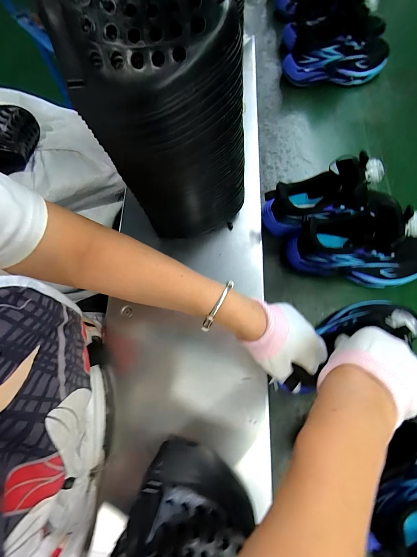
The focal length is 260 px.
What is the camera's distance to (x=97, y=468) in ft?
0.97

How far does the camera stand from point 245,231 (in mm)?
444

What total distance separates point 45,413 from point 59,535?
6.58 inches

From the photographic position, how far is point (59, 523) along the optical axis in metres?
0.26

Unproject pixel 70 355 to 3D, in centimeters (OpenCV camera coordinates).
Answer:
(-12.2, 6.8, 23.0)

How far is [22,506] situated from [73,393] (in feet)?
0.28

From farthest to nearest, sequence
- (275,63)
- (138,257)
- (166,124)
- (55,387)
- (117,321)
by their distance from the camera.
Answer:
1. (275,63)
2. (117,321)
3. (138,257)
4. (166,124)
5. (55,387)

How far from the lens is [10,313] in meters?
0.17

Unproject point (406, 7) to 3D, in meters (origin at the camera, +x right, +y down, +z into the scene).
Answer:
(0.531, -0.722, 0.725)

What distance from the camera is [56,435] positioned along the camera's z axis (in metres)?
0.21

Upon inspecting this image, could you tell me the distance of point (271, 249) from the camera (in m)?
0.46

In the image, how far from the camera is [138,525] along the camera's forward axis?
223 millimetres

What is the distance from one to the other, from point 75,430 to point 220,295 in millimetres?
191

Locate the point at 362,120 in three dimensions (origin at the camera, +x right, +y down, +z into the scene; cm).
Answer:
(32.9, -33.4, 56.9)

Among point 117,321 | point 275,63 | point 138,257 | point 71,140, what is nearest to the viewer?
point 138,257

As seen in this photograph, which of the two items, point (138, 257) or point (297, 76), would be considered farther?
point (297, 76)

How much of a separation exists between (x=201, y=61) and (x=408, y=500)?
0.47 m

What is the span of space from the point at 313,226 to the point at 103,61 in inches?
11.51

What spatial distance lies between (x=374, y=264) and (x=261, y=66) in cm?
50.9

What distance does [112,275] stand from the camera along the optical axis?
28.4 cm

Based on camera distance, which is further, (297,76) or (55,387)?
(297,76)

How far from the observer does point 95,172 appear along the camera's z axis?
470 mm

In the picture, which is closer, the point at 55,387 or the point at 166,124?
the point at 55,387
